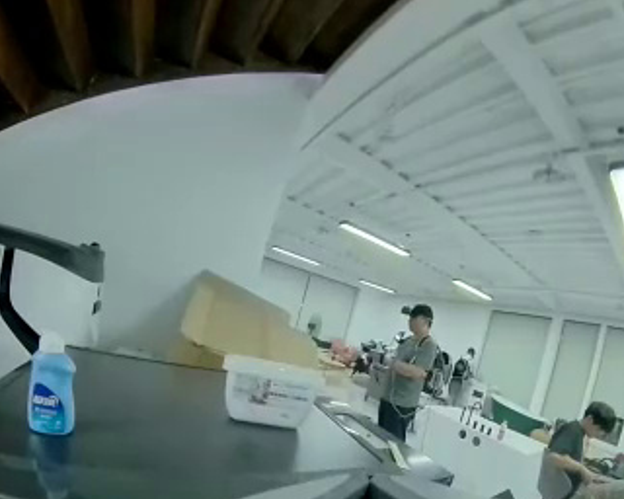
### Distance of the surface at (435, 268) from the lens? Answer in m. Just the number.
4.82

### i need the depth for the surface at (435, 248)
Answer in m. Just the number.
4.25

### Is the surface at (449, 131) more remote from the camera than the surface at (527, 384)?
No

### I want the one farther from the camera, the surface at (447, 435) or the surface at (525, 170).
surface at (447, 435)

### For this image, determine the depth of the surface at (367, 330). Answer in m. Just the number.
5.40

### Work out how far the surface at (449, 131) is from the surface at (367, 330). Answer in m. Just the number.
4.12

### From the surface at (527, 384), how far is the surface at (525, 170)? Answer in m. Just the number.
3.55

